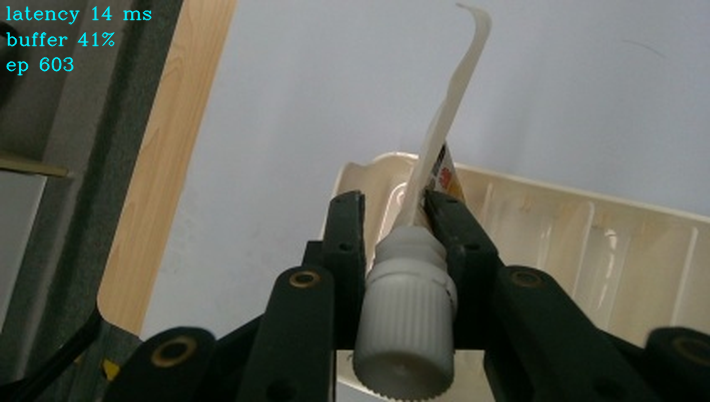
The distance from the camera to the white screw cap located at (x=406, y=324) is 2.8 inches.
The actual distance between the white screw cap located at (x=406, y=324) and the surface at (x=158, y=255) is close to 15.0 inches.
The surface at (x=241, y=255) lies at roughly 13.2 inches from the camera.
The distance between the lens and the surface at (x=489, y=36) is 11.5 inches.
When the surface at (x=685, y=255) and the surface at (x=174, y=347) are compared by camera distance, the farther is the surface at (x=685, y=255).
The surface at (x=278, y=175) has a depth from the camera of 13.1 inches.
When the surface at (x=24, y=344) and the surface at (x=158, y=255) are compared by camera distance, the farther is the surface at (x=24, y=344).
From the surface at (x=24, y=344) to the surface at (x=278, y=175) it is 57.7 inches.
